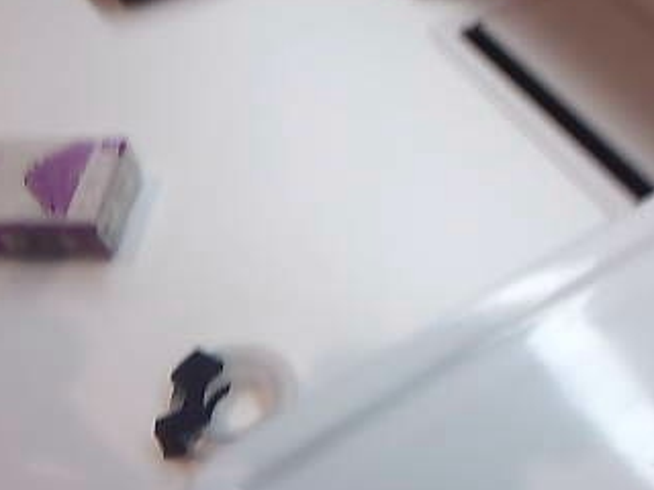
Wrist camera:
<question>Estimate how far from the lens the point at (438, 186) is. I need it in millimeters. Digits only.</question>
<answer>445</answer>
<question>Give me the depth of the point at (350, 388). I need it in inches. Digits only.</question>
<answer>8.0</answer>
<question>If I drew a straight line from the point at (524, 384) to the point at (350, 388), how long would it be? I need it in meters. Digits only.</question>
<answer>0.037</answer>
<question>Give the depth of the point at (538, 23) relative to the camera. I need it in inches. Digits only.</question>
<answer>20.1</answer>
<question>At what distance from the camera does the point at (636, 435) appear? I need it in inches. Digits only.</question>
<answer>7.3</answer>
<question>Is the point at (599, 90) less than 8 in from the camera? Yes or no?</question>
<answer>no</answer>
